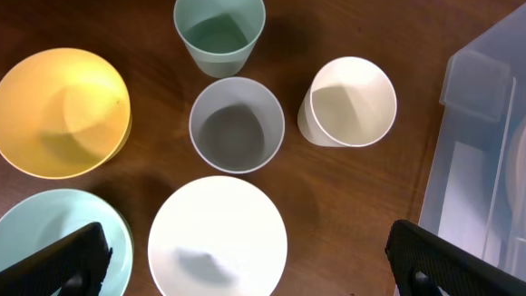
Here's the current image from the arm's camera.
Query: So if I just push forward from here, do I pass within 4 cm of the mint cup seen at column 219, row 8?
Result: no
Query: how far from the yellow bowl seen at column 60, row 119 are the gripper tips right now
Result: The fingertips are 28.7 cm from the yellow bowl seen at column 60, row 119.
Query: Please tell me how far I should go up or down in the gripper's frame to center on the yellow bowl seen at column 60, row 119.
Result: For the arm to point straight at the yellow bowl seen at column 60, row 119, its up/down shift in the gripper frame is 4.7 cm down.
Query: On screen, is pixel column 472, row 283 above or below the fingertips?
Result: Pixel column 472, row 283 appears below the fingertips in the photo.
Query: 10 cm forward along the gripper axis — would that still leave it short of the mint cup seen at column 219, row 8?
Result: yes
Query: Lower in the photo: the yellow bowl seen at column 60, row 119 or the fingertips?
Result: In the photo, the fingertips appear lower than the yellow bowl seen at column 60, row 119.
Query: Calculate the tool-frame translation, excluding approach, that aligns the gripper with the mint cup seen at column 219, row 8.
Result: Aligning the claw with the mint cup seen at column 219, row 8 in the gripper frame takes 3.2 cm left and 5.5 cm up.
